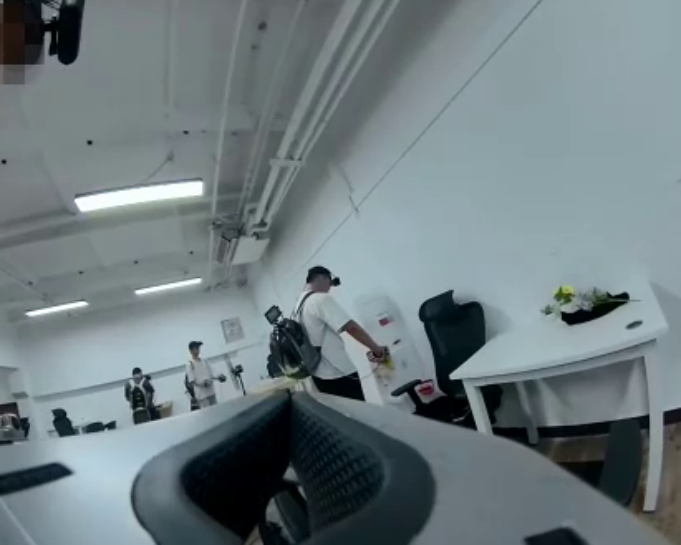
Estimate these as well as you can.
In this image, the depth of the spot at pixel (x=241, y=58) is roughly 2.14m.
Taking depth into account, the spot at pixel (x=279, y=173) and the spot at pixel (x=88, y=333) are 5.91m apart.
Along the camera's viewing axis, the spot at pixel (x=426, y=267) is 2.22m out.
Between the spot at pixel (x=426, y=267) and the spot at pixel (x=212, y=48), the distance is 3.11m.
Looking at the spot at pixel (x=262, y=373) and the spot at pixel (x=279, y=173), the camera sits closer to the spot at pixel (x=279, y=173).
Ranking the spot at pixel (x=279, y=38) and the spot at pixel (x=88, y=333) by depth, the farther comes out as the spot at pixel (x=88, y=333).
